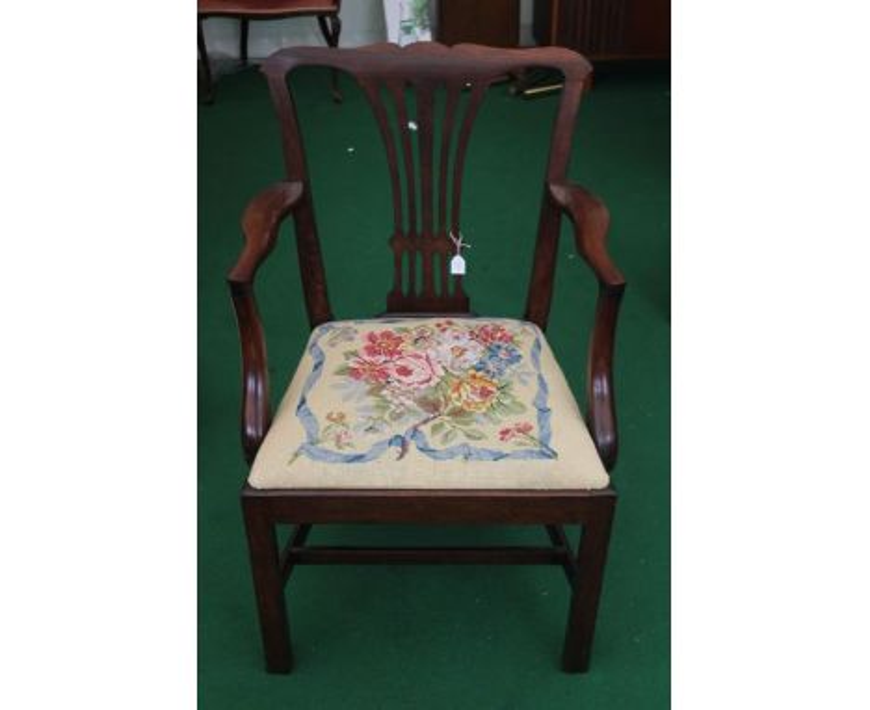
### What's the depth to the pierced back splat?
The camera is separated from the pierced back splat by 229 cm.

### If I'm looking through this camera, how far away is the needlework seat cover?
The range from the camera to the needlework seat cover is 209 cm.

